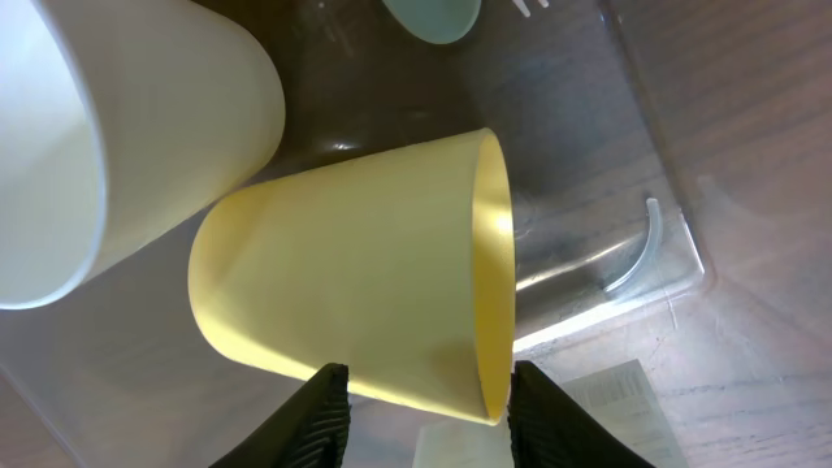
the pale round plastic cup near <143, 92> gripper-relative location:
Left 5 cm, up 6 cm, forward 1 cm
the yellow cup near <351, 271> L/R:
Left
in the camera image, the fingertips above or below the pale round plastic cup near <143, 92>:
Below
